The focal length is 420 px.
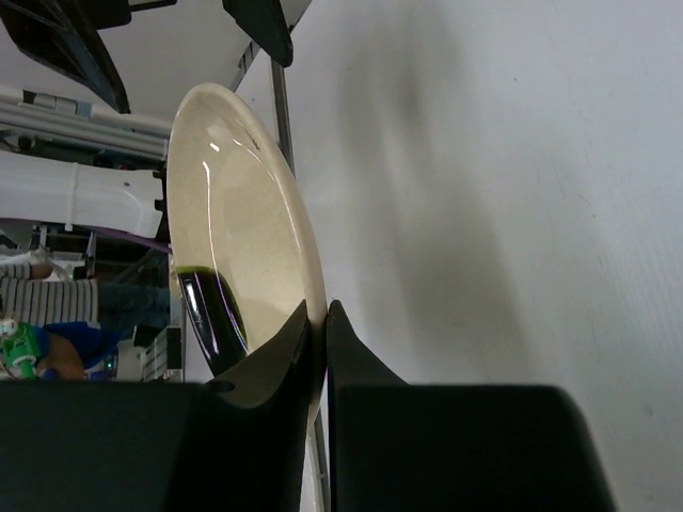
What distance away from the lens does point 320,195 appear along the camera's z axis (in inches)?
18.79

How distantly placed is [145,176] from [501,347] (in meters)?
0.421

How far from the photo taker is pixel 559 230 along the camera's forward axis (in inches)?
9.74

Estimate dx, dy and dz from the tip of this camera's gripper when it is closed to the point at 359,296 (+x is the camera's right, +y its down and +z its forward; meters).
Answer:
(0.023, 0.016, 0.254)

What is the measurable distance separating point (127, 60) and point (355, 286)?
571mm

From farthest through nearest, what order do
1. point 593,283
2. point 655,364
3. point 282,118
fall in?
point 282,118
point 593,283
point 655,364

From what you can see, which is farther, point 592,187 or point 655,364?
point 592,187

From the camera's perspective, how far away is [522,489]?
0.029m

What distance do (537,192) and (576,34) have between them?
0.313 feet

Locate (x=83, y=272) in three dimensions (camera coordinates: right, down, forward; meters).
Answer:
(-1.646, 0.065, 2.643)

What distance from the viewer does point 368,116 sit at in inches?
16.28

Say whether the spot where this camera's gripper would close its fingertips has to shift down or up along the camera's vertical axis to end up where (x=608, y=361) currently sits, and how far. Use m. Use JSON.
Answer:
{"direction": "down", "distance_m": 0.036}

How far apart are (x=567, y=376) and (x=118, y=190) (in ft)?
1.487

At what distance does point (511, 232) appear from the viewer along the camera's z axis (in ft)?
0.896

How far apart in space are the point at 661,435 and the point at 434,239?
183 millimetres

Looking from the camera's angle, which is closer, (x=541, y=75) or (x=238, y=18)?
(x=238, y=18)

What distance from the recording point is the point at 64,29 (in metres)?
0.183

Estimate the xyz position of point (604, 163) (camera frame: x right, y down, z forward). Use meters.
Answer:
(0.146, -0.055, 0.229)

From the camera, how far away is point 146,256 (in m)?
3.129

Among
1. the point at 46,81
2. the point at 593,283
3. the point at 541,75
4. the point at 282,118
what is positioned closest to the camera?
the point at 593,283

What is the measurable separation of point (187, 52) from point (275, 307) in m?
0.651

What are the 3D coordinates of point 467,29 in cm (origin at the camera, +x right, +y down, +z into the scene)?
(9.6, -17.8, 31.7)

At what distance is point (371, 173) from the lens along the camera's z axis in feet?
1.316

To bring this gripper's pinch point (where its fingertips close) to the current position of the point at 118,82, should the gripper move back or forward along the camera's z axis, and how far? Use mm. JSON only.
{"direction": "forward", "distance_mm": 34}

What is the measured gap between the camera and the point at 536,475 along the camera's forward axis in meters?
0.030

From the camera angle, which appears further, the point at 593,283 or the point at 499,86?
the point at 499,86

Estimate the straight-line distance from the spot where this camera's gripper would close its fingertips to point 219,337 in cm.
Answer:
9.6
